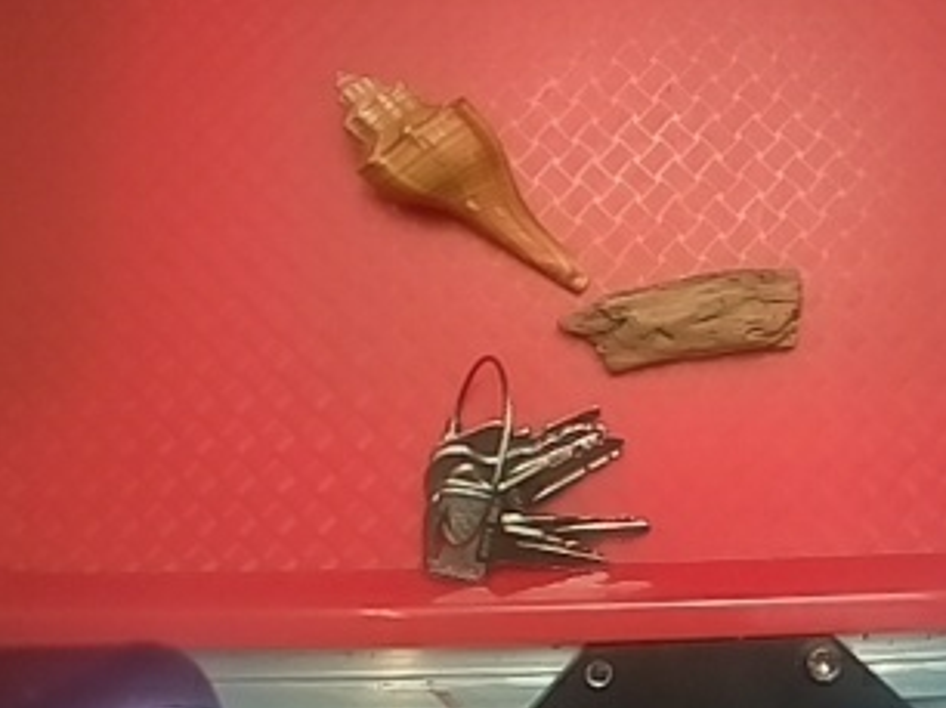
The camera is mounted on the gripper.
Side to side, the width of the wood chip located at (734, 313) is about 0.023 m.
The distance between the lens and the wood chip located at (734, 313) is 0.288 m.
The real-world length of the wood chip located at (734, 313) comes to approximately 0.064 m.
